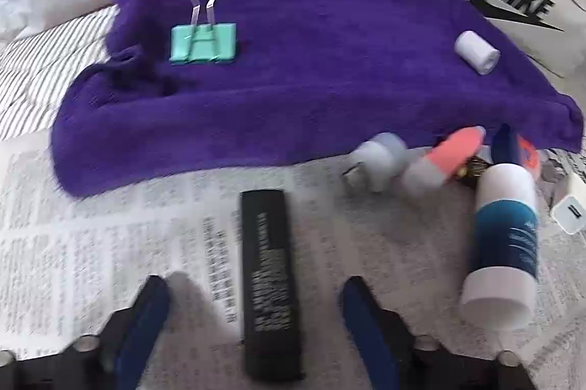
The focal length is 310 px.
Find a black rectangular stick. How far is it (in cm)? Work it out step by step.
Pixel: (270, 284)
Endpoints: (240, 289), (296, 285)
Apparent span = sqrt((296 - 240)^2 + (289 - 285)^2) = 56 px
True span ≈ 2.1 cm
Distance from the camera = focal length * true span / apparent span = 310 * 2.1 / 56 = 11.6 cm
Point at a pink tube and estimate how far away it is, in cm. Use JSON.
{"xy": [448, 158], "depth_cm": 12.4}
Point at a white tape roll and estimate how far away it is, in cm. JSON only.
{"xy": [476, 51], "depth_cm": 18.9}
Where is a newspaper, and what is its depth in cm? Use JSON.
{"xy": [82, 254], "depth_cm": 12.6}
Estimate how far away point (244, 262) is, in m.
0.121
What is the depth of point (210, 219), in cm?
13.8
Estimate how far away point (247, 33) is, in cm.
21.2
